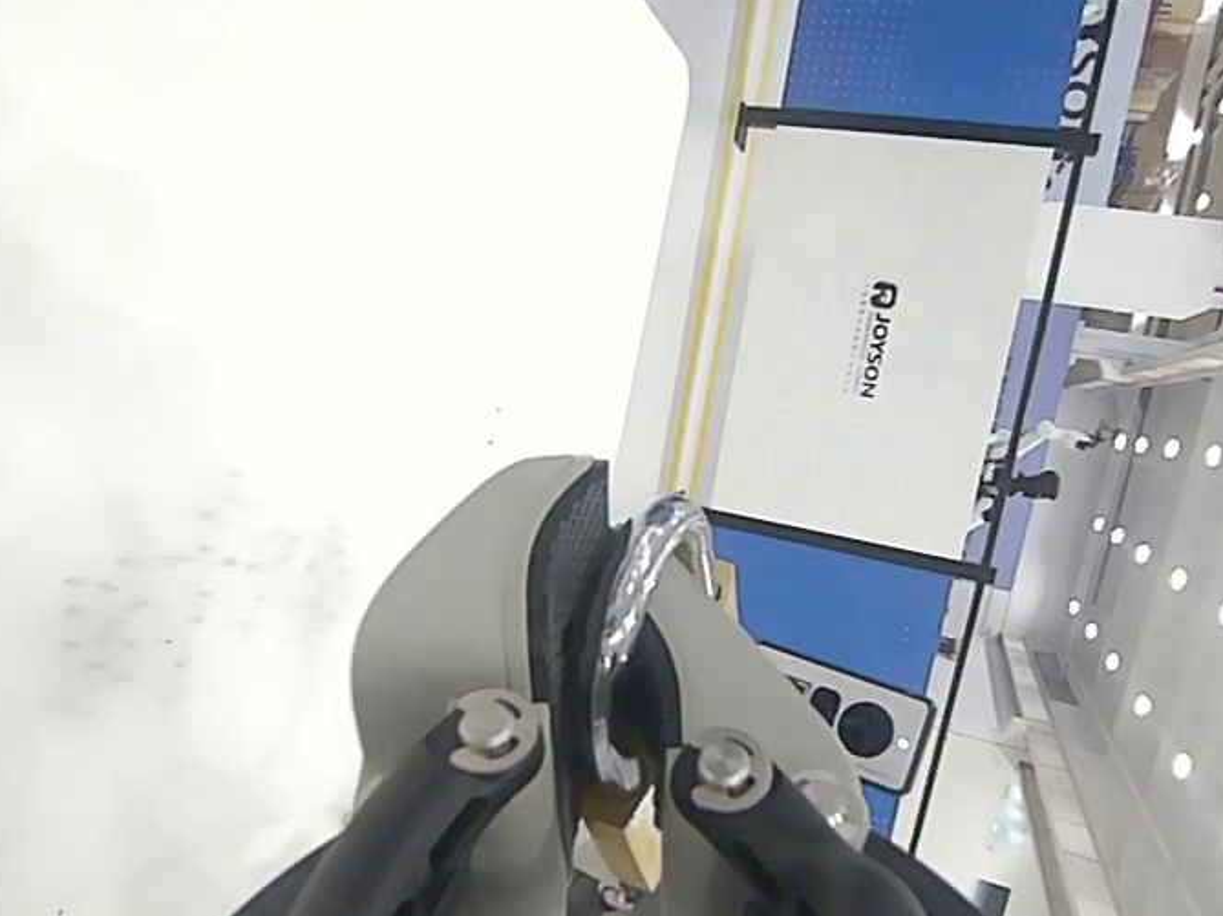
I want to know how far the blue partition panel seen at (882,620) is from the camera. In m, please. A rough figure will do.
3.19 m.
